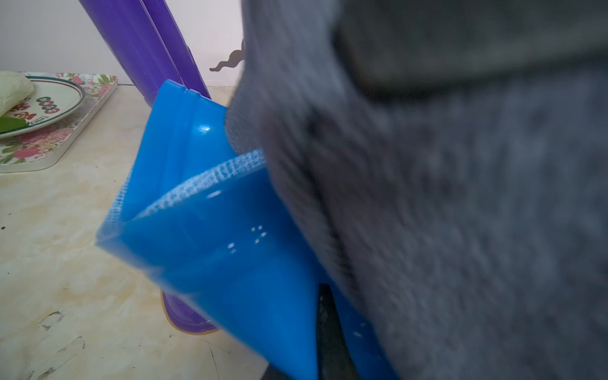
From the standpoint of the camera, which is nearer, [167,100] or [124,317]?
[167,100]

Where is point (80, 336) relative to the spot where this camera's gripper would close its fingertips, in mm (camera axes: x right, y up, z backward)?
(-181, -64, -76)

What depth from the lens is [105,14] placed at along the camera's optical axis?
0.425 ft

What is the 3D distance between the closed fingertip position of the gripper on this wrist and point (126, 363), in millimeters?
173

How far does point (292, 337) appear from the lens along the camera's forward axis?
0.216 feet

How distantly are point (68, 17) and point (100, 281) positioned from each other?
1.801ft

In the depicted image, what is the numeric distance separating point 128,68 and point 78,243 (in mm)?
190

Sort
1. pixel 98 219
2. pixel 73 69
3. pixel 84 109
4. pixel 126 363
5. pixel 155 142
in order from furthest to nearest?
pixel 73 69, pixel 84 109, pixel 98 219, pixel 126 363, pixel 155 142

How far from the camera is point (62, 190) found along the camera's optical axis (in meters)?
0.266

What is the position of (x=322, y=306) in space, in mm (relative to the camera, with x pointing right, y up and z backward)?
(6, -39, -73)

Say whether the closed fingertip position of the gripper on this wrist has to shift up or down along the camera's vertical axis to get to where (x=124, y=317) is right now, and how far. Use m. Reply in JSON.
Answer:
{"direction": "down", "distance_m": 0.057}

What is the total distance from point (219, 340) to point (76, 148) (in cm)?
35.5

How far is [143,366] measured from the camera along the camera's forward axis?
164 millimetres

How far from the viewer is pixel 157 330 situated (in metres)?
0.181

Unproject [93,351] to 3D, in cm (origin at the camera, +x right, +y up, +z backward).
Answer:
(-16.5, -12.2, -16.6)

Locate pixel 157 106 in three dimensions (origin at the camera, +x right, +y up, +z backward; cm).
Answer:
(-8.2, 4.0, -11.8)

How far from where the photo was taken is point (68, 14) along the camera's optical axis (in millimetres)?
431

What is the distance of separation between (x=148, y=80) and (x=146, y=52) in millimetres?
17

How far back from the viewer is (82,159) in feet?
1.005

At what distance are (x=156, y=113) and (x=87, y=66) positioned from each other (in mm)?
593

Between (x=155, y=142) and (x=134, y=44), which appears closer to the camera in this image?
(x=155, y=142)

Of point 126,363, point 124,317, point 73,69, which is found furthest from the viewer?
point 73,69

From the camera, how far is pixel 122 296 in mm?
194

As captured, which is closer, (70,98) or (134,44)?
(134,44)

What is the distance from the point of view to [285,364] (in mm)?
63
